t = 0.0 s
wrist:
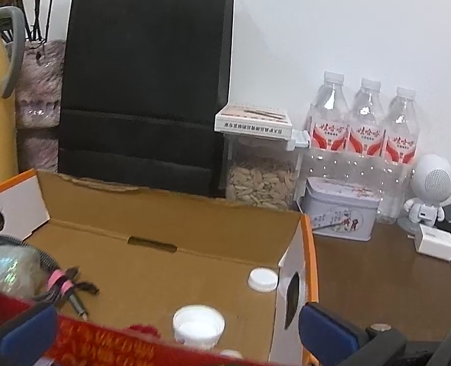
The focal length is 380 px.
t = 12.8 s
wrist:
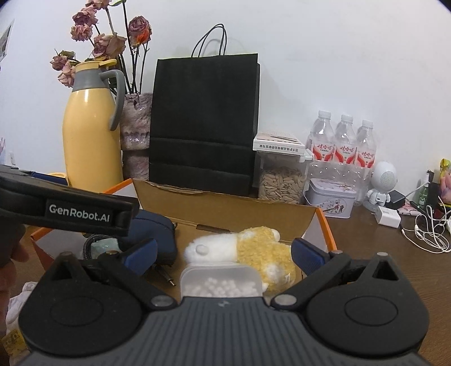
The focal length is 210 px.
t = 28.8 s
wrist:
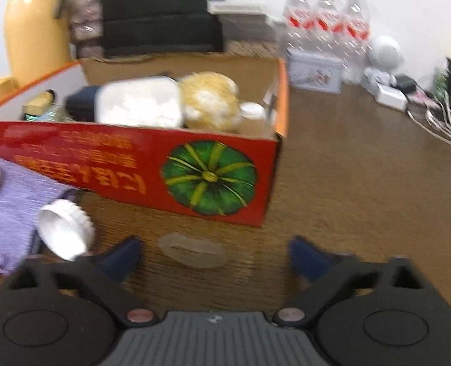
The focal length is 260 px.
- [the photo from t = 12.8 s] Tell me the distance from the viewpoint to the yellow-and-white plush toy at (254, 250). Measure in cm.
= 21.4
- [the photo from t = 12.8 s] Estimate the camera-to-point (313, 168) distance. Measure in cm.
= 48.3
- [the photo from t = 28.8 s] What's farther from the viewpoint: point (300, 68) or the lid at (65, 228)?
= point (300, 68)
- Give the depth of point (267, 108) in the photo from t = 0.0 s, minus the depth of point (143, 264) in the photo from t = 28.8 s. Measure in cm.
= 43.3
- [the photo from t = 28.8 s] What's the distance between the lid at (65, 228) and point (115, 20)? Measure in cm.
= 49.4
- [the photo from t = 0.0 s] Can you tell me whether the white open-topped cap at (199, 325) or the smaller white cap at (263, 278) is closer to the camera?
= white open-topped cap
